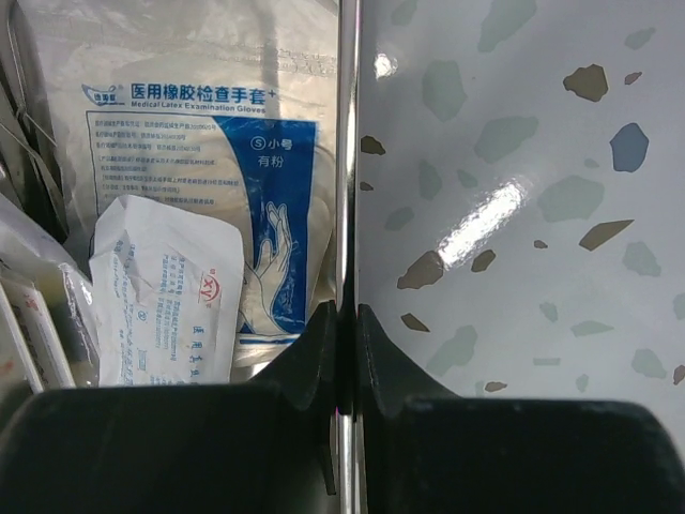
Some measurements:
Work out how far point (173, 276) is from the camera's viewpoint. A rough figure will do. Reply in plain English. Answer: 14 centimeters from the camera.
Work out how far point (136, 313) is from the camera's viewpoint. A rough figure will do. Reply in plain English. Answer: 14 centimeters from the camera.
Work out how far point (523, 359) is from the camera's viewpoint. A rough figure will do. Reply in plain English. Answer: 17 centimeters from the camera.
Work out how far point (453, 387) is from the camera's viewpoint. A rough figure will do. Reply in plain English. Answer: 18 centimeters from the camera.
Work out how far point (299, 164) is from the camera's viewpoint. A rough figure will do. Reply in plain English. Answer: 14 centimeters from the camera.
